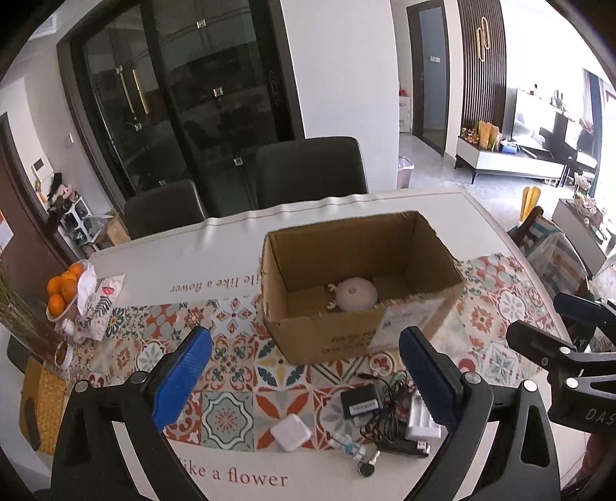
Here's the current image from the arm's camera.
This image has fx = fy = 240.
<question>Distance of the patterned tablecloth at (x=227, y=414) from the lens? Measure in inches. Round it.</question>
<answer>Approximately 12 in.</answer>
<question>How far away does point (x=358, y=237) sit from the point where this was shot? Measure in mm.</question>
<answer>Approximately 351 mm.</answer>
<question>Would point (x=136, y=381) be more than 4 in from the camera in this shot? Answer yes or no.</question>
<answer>No.</answer>
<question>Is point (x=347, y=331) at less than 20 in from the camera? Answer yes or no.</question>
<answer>Yes.</answer>
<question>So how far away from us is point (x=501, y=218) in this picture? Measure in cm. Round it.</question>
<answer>Approximately 153 cm.</answer>
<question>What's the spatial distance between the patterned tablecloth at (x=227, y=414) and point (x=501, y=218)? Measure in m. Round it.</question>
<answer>Approximately 2.30 m.</answer>
